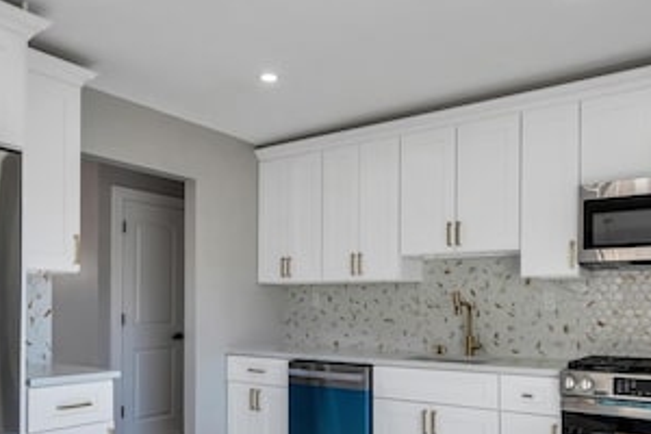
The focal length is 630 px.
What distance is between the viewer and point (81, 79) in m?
3.19

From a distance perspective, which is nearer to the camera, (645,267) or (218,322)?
(645,267)

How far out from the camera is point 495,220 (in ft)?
11.7

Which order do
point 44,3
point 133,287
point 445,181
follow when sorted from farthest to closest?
point 133,287
point 445,181
point 44,3

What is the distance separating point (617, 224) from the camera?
121 inches

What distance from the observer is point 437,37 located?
3078 millimetres

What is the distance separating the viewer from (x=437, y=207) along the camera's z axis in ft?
12.5

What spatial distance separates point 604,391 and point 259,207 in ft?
9.30

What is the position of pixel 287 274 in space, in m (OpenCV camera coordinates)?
(-0.27, 0.44, 4.52)

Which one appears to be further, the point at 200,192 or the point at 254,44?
the point at 200,192

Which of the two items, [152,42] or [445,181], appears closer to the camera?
[152,42]

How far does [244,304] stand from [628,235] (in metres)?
2.66

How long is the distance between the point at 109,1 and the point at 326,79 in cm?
123

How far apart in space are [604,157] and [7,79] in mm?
2740

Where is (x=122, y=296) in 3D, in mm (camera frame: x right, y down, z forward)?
(-1703, 690, 5263)

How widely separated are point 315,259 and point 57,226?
1.82 metres

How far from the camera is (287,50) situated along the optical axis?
3.24 metres

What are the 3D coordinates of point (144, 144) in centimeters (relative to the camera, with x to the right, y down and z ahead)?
(-112, -42, 402)

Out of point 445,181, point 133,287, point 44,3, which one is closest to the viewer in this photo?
point 44,3

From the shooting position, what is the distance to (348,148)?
430cm

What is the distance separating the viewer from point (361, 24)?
2.95 m

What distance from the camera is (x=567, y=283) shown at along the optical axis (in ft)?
11.7

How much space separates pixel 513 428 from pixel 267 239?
2321 millimetres
